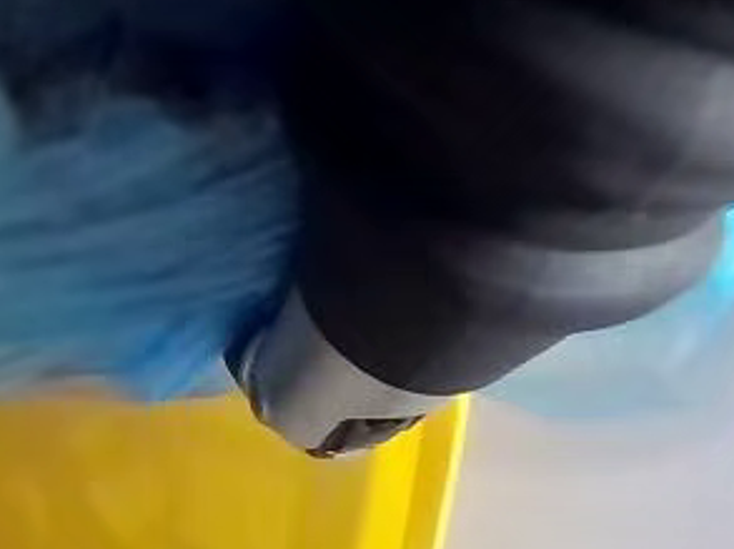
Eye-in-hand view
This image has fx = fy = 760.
(1) What is the depth separation between the spot at pixel (444,146) and the spot at pixel (56,26), the farther of the two in cm?
Solution: 2.6 centimeters.
(2) From where this photo was taken, how far away is the spot at pixel (361,354) in cm?
Solution: 8.8 centimeters.
(3) Please estimate how far the spot at pixel (63,129) lies from the spot at pixel (56,26). Measure in cm.
Solution: 1.2 centimeters.
(4) Which has the lower depth value, the spot at pixel (484,279) or the spot at pixel (63,129)?
Solution: The spot at pixel (484,279).
(5) How far away does the spot at pixel (504,174) sit from the point where this was shot in cm?
Solution: 6.4 centimeters.
(6) Camera-to-spot at pixel (93,61) range in cm?
Solution: 9.1 centimeters.
(7) Q: distance between the spot at pixel (484,279) and the spot at pixel (444,146) in cm?
Solution: 1.4 centimeters.
